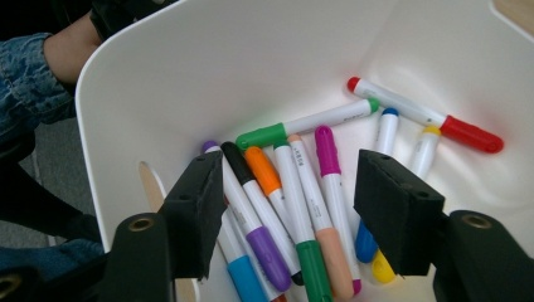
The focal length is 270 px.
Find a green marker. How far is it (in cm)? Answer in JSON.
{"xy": [262, 137], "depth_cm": 24.0}
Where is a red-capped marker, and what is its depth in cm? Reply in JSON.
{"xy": [464, 132], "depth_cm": 22.1}
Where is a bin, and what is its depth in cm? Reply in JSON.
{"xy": [221, 68], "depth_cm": 18.6}
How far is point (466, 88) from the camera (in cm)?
22.2
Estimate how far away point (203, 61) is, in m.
0.174
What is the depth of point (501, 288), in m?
0.049
